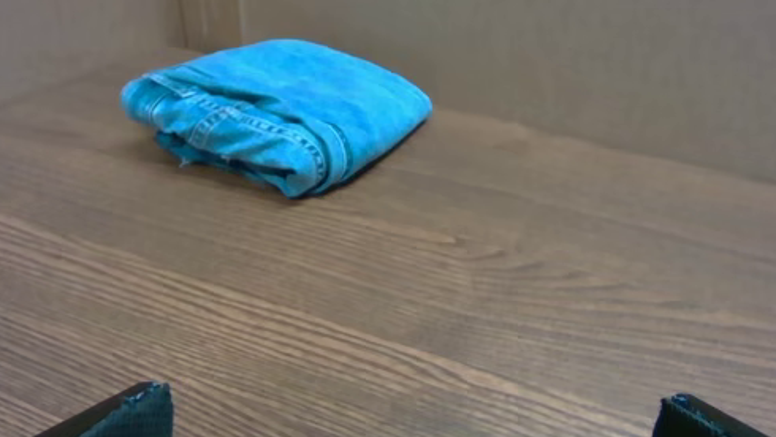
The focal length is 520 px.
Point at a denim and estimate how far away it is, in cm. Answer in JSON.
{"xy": [277, 110], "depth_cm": 42.7}
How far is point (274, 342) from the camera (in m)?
0.307
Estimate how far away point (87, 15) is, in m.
0.575
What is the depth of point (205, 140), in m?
0.414
